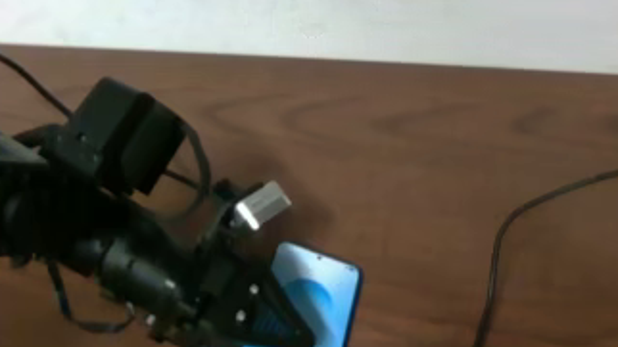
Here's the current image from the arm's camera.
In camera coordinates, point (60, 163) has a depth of 0.371 meters.
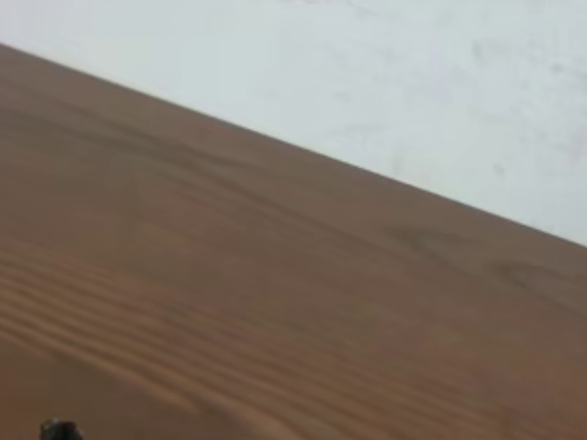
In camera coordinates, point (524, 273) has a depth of 0.522 meters.
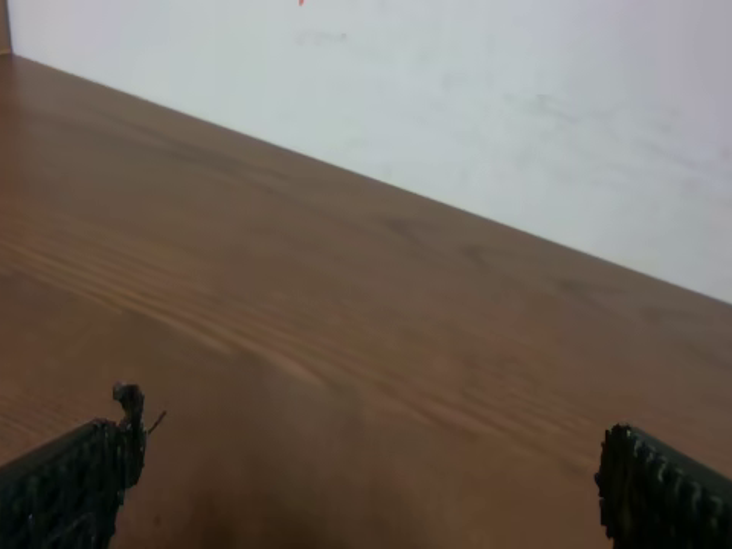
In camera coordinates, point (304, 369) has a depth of 0.327 meters.
